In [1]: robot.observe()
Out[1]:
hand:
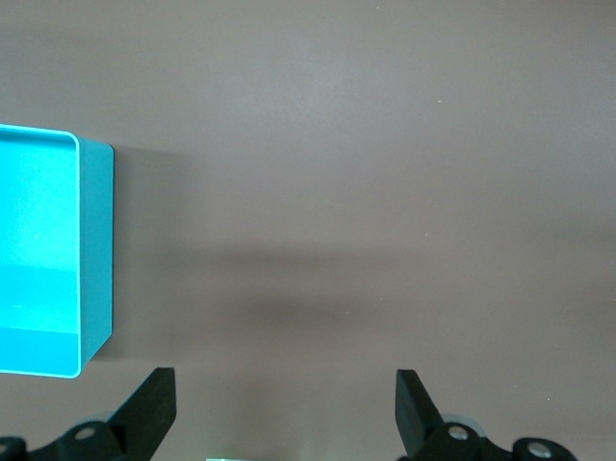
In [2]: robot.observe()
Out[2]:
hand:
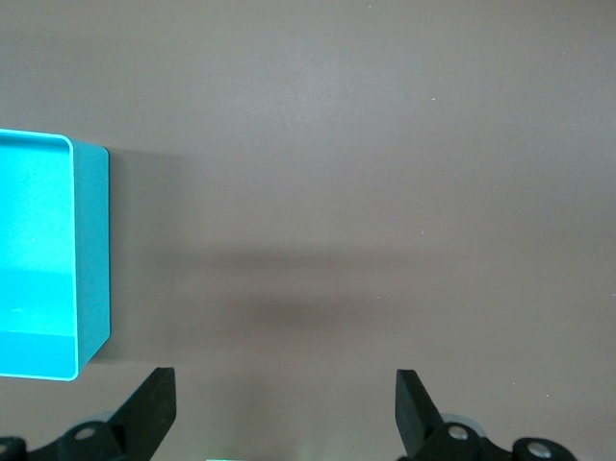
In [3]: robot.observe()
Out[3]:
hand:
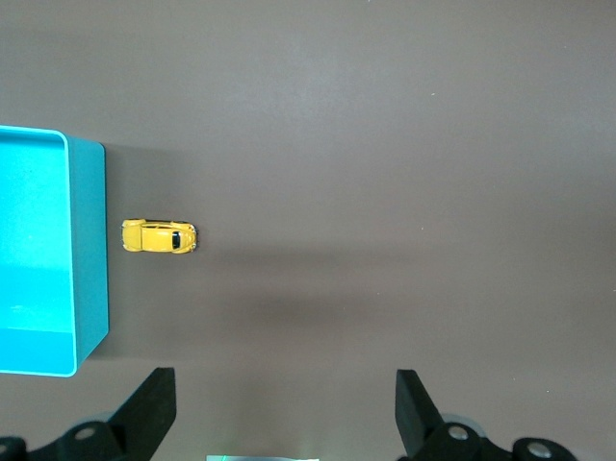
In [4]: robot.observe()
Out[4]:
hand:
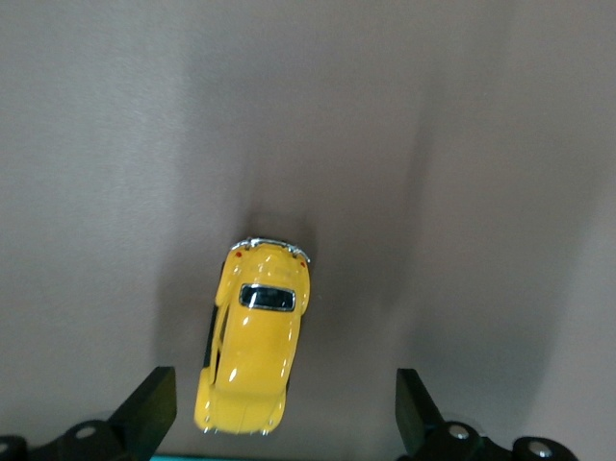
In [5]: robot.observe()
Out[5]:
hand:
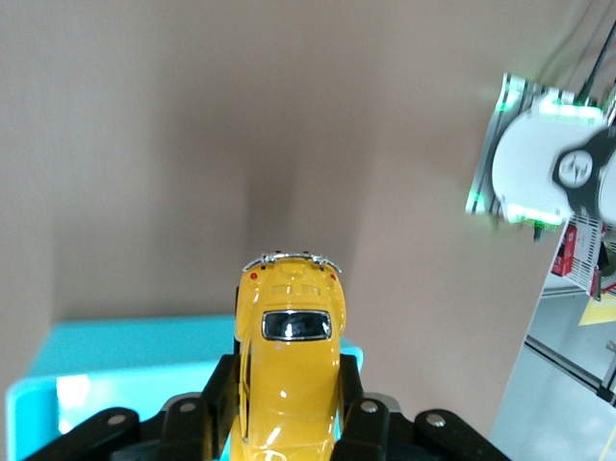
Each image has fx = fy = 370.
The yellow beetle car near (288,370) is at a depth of 0.14 metres.
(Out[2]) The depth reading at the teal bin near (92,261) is 0.51 metres.
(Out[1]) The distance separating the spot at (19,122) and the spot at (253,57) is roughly 0.34 metres.
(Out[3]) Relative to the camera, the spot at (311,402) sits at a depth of 0.62 metres.
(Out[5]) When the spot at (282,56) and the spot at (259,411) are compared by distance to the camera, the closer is the spot at (259,411).
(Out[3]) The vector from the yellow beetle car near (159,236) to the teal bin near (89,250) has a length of 0.09 metres.
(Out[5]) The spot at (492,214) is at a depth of 0.53 metres.
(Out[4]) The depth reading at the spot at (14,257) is 0.16 metres.
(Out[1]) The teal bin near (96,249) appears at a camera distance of 0.51 metres.
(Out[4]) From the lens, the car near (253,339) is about 0.15 metres away.
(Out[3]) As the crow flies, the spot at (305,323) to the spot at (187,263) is 0.21 metres.
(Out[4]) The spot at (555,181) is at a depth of 0.20 metres.
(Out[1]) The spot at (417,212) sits 0.56 metres from the camera.
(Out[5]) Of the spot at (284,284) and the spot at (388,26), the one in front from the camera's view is the spot at (284,284).
